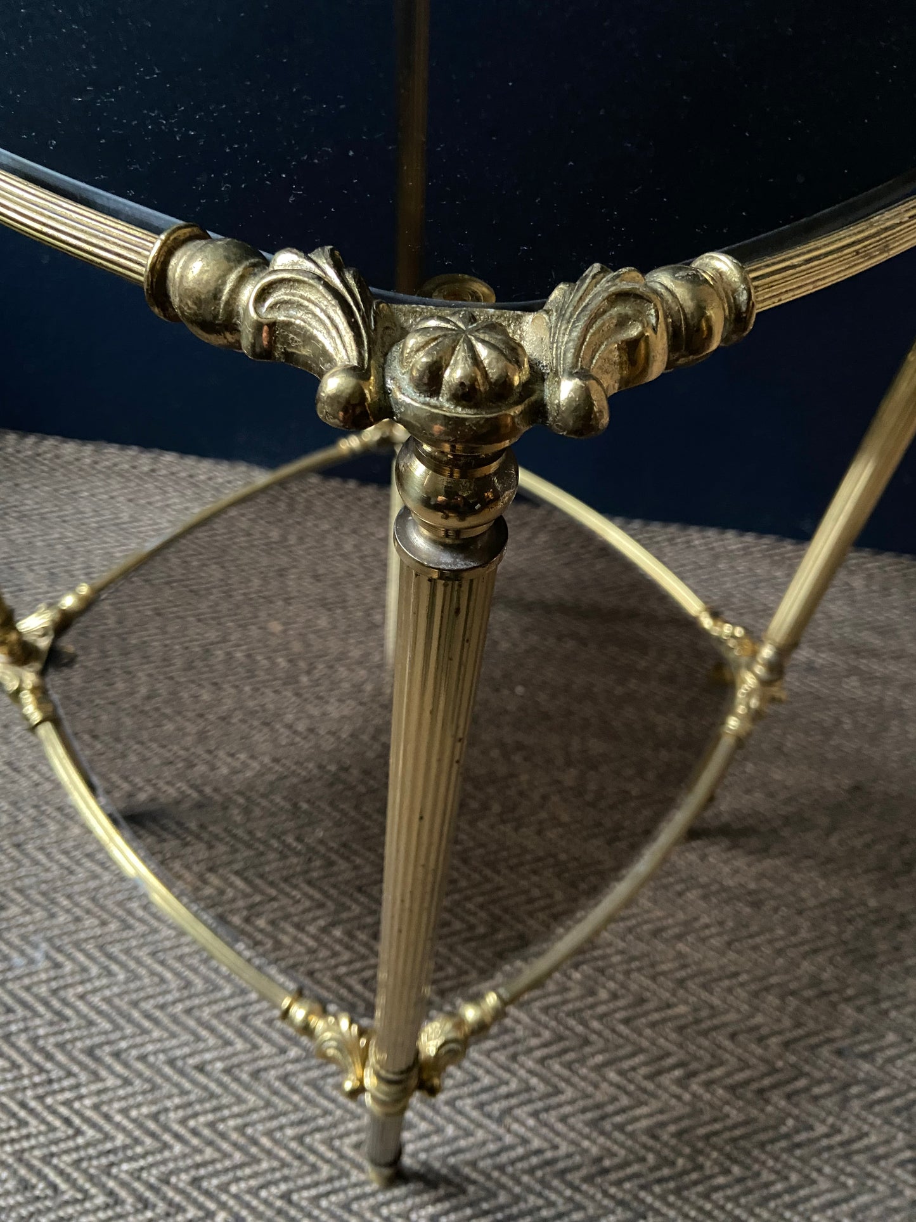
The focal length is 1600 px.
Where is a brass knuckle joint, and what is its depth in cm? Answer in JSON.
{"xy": [363, 1059], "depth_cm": 75.8}
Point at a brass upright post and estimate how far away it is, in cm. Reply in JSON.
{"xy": [438, 654], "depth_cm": 52.2}
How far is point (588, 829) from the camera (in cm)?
99.7
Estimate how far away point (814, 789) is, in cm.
104.1
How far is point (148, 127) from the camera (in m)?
0.577
